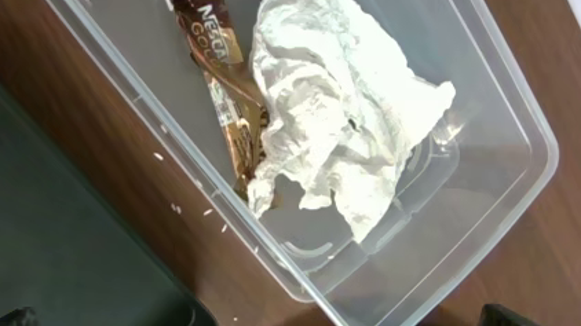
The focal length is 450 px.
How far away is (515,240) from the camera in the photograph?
43.7 cm

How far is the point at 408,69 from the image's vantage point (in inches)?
13.36

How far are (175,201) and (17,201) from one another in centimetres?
10.1

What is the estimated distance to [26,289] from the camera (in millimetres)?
278

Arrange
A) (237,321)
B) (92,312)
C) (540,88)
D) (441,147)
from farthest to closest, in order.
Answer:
(540,88) > (441,147) > (237,321) > (92,312)

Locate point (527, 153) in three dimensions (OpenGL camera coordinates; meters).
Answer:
(0.161, 0.006, -0.313)

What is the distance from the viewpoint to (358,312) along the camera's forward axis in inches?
11.51

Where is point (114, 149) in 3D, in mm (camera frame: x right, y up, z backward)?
(-119, 9, -296)

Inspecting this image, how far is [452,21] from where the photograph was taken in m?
0.300

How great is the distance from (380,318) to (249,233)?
0.112m

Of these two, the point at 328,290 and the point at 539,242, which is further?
the point at 539,242

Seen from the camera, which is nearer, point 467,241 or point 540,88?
point 467,241

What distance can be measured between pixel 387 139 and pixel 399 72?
0.169ft

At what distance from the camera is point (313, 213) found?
0.348 m

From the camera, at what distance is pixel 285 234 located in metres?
0.341

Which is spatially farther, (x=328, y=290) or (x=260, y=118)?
(x=328, y=290)

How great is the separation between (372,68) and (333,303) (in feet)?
0.588

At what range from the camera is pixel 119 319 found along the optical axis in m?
0.302

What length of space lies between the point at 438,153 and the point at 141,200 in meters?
0.246

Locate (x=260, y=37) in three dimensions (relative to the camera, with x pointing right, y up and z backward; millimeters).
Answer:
(-21, 86, -308)

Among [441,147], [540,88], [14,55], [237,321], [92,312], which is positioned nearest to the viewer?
[14,55]

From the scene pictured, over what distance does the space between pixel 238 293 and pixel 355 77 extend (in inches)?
7.30

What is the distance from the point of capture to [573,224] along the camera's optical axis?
0.465 m
